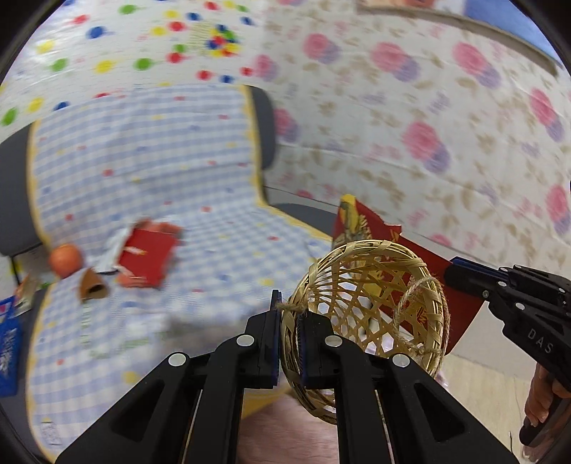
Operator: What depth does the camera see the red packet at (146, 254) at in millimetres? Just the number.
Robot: 262
